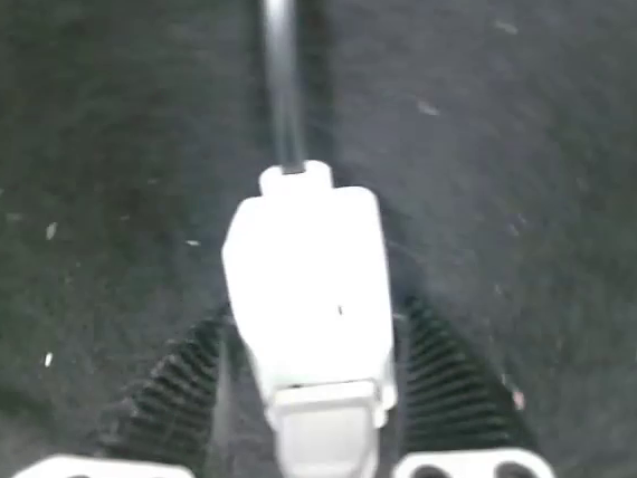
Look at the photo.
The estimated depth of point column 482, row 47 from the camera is 8.8 cm.
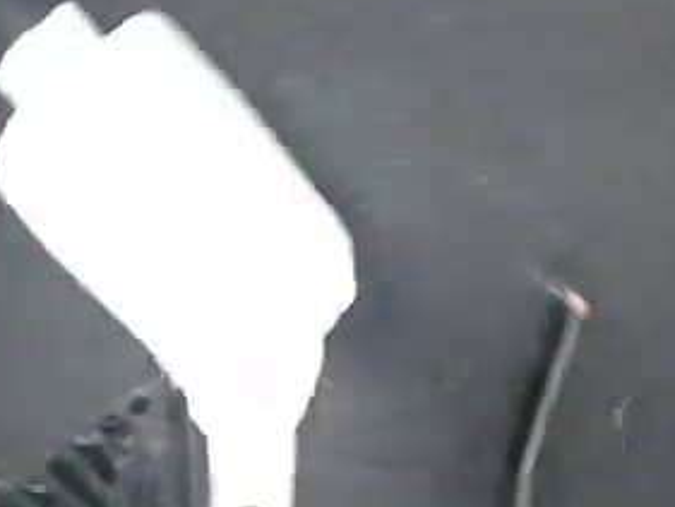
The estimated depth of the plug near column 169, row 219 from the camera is 15.4 cm.
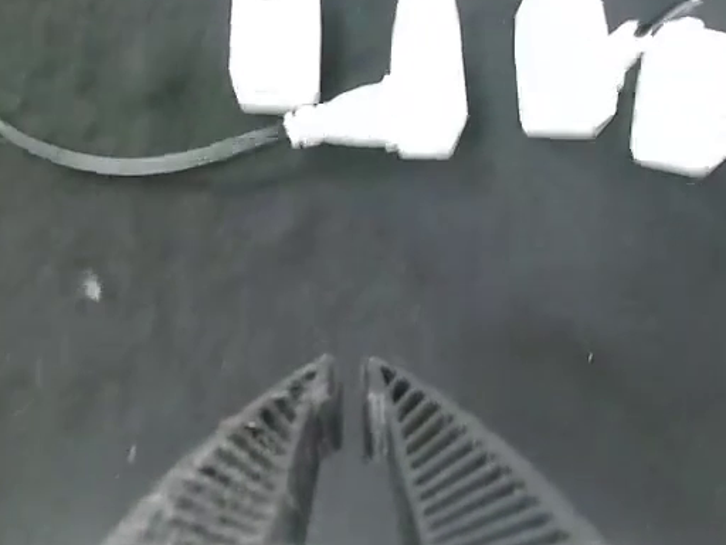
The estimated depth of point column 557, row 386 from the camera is 21.4 cm.
